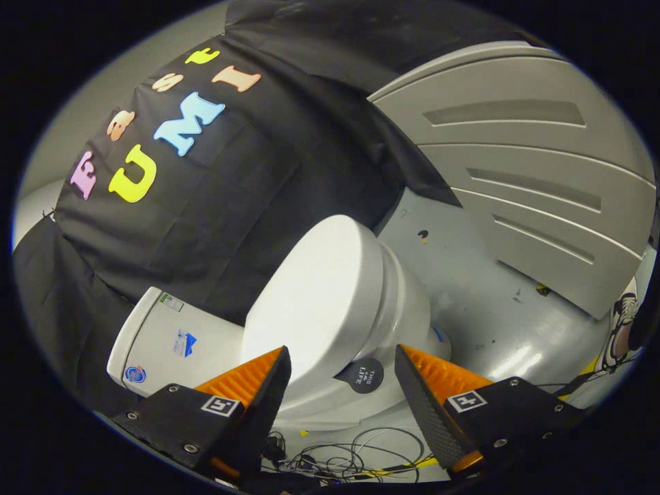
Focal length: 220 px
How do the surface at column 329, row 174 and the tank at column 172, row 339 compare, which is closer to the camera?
the tank at column 172, row 339
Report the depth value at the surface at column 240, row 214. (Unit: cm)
108.1 cm
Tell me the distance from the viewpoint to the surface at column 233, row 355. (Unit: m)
0.430 m
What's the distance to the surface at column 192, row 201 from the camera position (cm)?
99.6 cm
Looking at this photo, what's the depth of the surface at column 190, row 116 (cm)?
81.0 cm
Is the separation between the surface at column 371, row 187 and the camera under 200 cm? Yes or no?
yes
